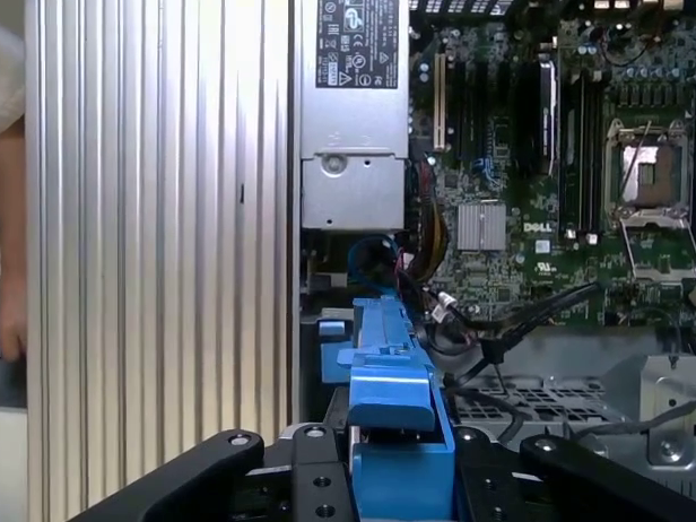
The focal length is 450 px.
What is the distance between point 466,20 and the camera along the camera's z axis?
407 millimetres

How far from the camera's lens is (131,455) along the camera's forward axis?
44.2 cm

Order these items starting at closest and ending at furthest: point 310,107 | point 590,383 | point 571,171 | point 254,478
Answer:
point 254,478 < point 310,107 < point 571,171 < point 590,383

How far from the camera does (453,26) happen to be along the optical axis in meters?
0.408

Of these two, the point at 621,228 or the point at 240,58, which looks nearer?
the point at 621,228

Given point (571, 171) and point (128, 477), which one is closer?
point (571, 171)

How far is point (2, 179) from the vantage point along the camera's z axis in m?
0.549

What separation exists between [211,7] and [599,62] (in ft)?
1.209

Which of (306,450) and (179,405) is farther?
(179,405)

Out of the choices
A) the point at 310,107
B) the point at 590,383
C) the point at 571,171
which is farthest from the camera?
the point at 590,383

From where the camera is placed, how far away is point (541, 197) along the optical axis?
41.3 cm

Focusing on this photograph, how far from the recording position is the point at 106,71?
1.433 feet

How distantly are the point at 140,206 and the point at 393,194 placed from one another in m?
0.288

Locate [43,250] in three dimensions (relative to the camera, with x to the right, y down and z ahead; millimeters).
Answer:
(-307, -11, 444)

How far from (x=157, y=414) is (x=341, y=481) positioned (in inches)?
16.35

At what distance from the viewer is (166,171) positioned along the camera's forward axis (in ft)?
1.436

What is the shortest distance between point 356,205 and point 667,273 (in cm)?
29.6

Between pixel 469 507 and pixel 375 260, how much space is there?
270mm

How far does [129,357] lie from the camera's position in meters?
0.439

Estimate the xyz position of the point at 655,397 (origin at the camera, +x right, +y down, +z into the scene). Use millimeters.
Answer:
(235, 104, 337)

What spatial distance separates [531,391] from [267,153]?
1.116 ft

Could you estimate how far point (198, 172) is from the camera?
0.439 metres

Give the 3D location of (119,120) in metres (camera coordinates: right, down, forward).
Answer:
(-0.228, -0.140, 0.441)
